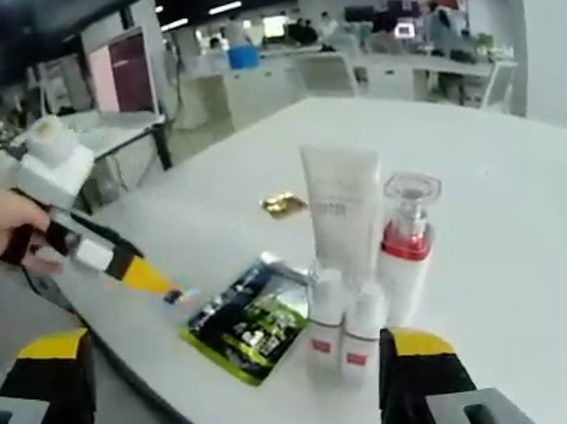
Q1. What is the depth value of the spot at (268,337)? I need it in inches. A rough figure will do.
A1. 11

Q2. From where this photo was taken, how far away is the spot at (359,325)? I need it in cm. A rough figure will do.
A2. 19

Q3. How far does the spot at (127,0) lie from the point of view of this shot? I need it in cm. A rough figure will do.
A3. 47

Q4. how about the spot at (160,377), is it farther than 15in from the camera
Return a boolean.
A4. False

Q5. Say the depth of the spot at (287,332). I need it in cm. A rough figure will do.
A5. 29

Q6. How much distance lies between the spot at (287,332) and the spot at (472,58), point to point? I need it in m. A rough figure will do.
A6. 3.16

